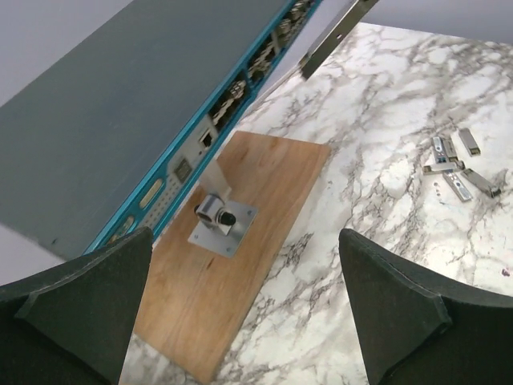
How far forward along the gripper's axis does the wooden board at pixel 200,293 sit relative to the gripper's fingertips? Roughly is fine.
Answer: 0.12 m.
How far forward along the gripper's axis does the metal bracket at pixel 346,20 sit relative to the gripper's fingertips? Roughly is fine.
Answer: 0.10 m.
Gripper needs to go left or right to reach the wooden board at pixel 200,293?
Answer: Left.
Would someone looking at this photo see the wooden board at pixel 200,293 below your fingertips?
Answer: Yes.
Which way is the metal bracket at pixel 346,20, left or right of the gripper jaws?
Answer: Right.
